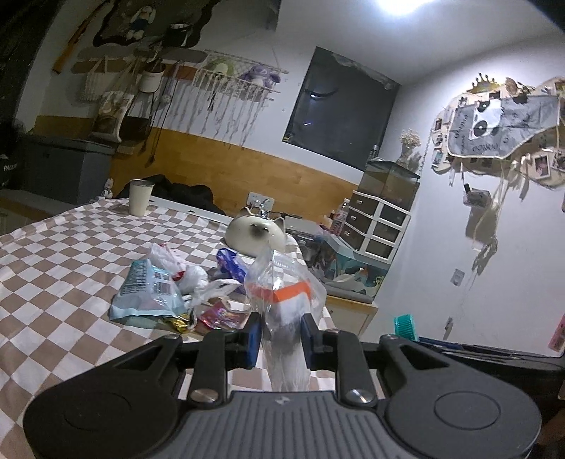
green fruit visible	no
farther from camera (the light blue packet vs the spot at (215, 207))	the spot at (215, 207)
